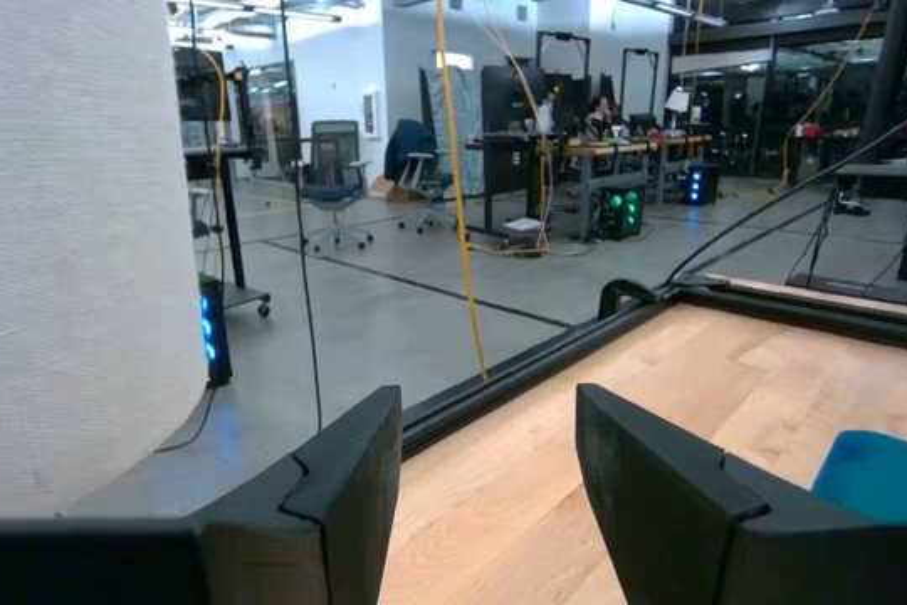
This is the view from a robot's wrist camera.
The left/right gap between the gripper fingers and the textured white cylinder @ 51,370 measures 0.104 m left.
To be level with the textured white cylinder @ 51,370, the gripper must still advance 0.022 m.
